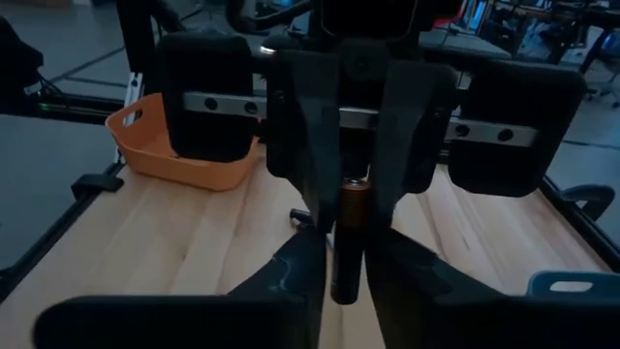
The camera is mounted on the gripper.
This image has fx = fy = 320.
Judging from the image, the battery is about 43 mm long.
